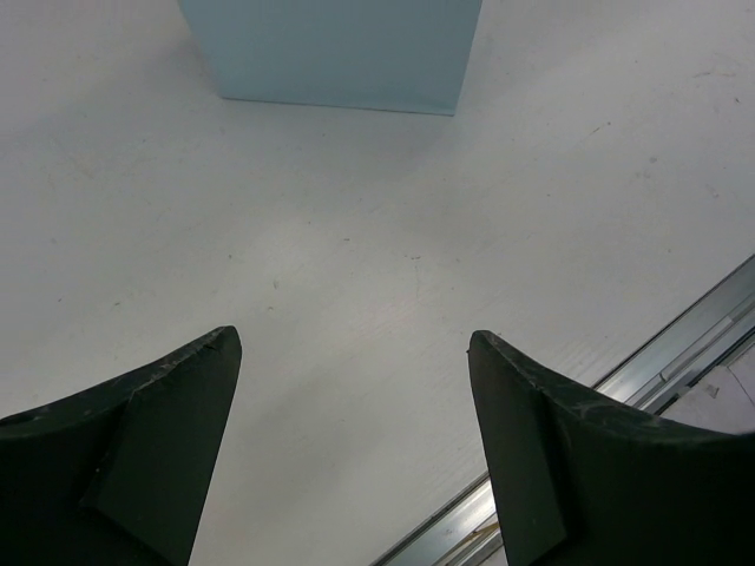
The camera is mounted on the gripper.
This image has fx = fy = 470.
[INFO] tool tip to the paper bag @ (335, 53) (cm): 27.6
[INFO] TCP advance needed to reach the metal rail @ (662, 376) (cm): 8.3
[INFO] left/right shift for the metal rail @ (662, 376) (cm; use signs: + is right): 22.1
